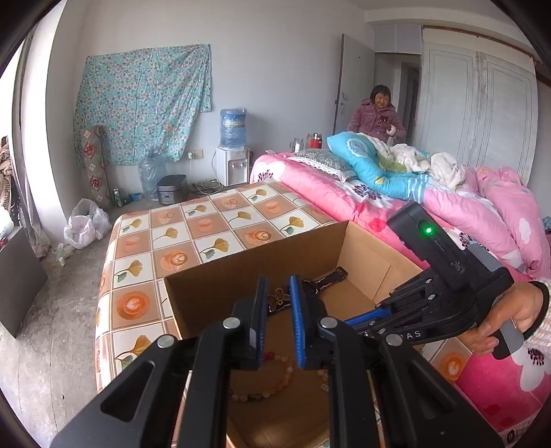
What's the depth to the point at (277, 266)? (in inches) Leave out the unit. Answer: 12
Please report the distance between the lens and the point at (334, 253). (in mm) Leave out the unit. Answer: 377
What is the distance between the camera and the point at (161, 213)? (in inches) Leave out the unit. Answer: 22
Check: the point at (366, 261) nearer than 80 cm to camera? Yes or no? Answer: Yes
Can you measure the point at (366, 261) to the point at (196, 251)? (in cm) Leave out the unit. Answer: 34
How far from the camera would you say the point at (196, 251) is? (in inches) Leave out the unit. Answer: 17
